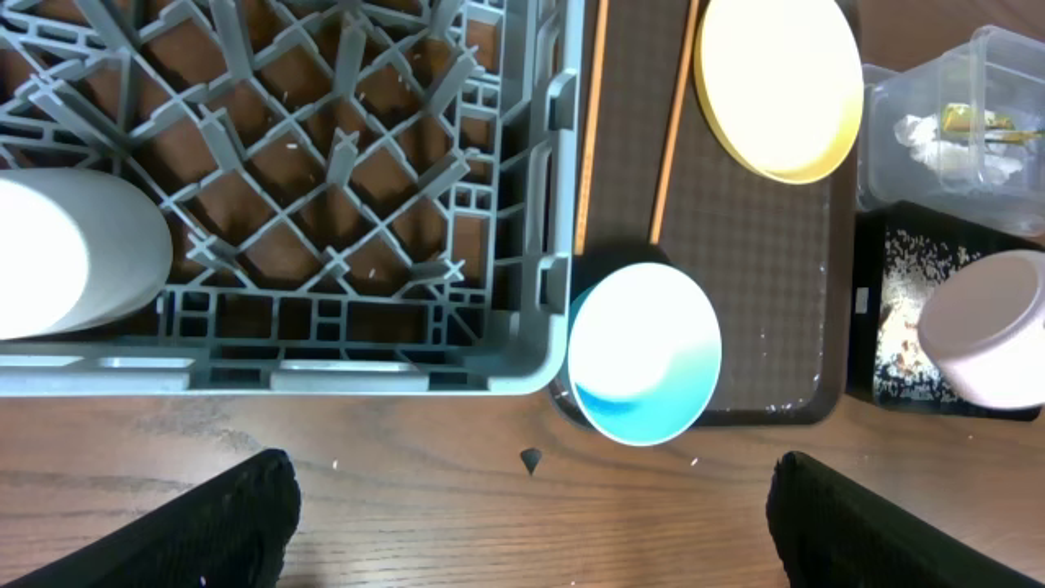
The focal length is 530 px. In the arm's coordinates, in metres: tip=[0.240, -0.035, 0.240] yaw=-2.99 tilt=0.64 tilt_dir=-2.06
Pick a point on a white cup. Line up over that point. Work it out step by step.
White cup: at (85, 236)
Spot straight below the gripper: (386, 384)
Gap right in the picture ≈ -0.109 m
Gap up in the picture ≈ 0.059 m
Picture right, in the arm's axes = (cos(yaw), sin(yaw)) = (cos(-2.99), sin(-2.99)) = (-0.989, -0.151)
Picture up, in the arm's axes = (-sin(yaw), cos(yaw)) = (0.151, -0.989)
Move = gap right · picture right + gap up · picture up = -0.109 · (-0.989, -0.151) + 0.059 · (0.151, -0.989) = (0.117, -0.042) m
Goal = tip + move = (0.240, -0.035) + (0.117, -0.042) = (0.357, -0.077) m
Length of the move = √(0.117² + (-0.042)²) = 0.124 m
Lined up to begin with (within 0.02 m)? 0.124 ≥ 0.02, so no
